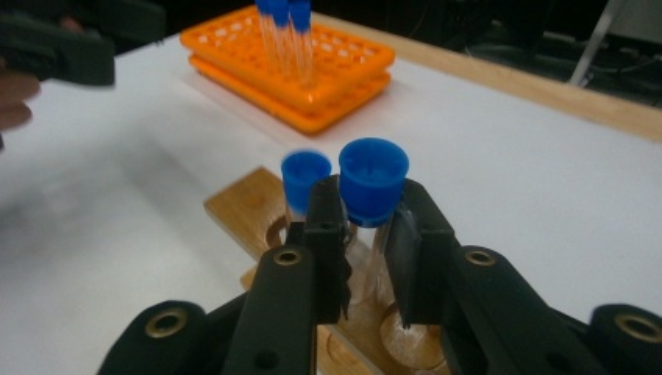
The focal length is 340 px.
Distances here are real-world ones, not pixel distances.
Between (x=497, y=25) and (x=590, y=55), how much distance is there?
764 millimetres

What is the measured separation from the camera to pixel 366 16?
5.048 feet

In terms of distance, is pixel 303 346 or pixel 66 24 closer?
pixel 303 346

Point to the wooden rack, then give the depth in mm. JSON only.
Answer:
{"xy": [241, 207], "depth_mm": 153}

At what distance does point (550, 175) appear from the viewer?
0.893ft

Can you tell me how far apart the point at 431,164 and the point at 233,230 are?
197 millimetres

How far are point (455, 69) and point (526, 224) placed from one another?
0.275 m

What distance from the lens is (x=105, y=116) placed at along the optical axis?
37.8cm

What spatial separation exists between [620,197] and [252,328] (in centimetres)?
30.6

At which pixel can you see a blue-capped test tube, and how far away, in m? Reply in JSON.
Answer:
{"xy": [306, 177], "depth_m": 0.096}

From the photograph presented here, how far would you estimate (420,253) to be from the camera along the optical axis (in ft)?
0.232

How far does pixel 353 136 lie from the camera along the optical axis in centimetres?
32.4

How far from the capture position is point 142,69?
45.7 centimetres

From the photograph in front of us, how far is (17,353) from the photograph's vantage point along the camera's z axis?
19.9cm

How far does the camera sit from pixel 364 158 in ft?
0.243

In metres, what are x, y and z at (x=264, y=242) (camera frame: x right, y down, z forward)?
(-0.027, 0.023, 0.138)

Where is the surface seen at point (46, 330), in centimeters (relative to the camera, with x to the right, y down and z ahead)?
(-17.5, 8.8, 20.8)

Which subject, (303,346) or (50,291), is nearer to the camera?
(303,346)

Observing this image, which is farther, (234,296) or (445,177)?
(445,177)
